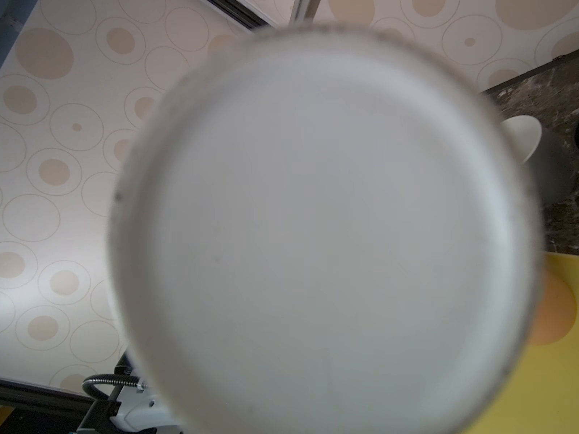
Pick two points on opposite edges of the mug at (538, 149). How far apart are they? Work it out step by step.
Real size: about 11.4 cm
Edge pixels: (521, 115), (564, 198)
Apparent size = sqrt((564 - 521)^2 + (198 - 115)^2) = 93 px
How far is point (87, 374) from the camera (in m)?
0.615
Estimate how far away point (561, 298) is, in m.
0.249
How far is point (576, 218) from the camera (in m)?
0.291
